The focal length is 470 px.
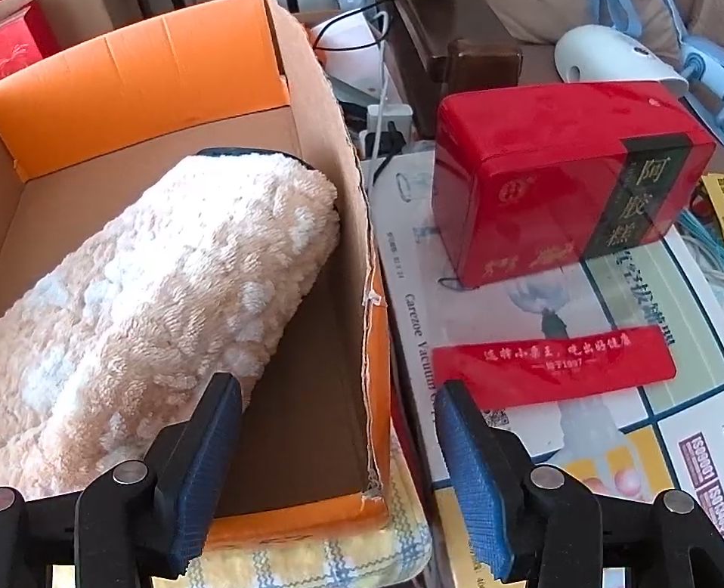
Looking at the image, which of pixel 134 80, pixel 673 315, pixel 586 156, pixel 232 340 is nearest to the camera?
pixel 232 340

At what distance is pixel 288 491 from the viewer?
0.180 metres

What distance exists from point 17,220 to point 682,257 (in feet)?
1.791

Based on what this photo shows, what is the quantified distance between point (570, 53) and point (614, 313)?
1.592 feet

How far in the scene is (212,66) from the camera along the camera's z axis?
0.283 meters

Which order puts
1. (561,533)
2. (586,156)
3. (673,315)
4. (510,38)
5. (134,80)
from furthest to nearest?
(510,38) → (673,315) → (134,80) → (586,156) → (561,533)

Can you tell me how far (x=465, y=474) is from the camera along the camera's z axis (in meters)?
0.093

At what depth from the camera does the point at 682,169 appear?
0.268 m

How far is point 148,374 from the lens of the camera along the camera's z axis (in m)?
0.133

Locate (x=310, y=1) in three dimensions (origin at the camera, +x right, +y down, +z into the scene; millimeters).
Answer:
(-119, -703, 961)

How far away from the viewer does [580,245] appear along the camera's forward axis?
31.8 cm

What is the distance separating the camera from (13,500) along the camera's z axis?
61 millimetres

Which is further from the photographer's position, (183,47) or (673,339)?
(673,339)

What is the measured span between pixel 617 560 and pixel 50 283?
0.257 metres

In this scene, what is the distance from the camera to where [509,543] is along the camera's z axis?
0.219ft

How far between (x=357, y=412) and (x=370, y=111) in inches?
16.17

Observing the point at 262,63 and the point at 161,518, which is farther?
the point at 262,63

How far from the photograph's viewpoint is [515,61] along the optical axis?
39.3 cm

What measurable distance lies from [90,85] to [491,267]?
314 millimetres

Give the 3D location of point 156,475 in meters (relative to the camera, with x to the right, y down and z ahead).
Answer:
(-0.038, 0.035, 0.076)

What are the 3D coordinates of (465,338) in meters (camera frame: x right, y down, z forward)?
(0.070, 0.030, 0.309)

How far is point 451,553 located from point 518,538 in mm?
197

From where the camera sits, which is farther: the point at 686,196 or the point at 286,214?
the point at 686,196
